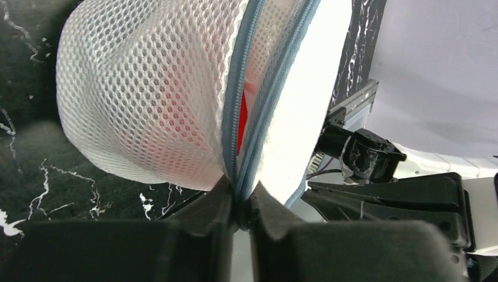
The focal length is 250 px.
(1) Is the gripper pointing at the grey-blue zipper @ <239, 63> tightly enough, meaning within 40 mm? Write 1 for yes and 0 for no.
Solution: 0
(2) How far forward along the gripper's axis does the grey-blue zipper @ <239, 63> sit relative to the gripper's fingertips, in mm? Leave out the unit.
Solution: 10
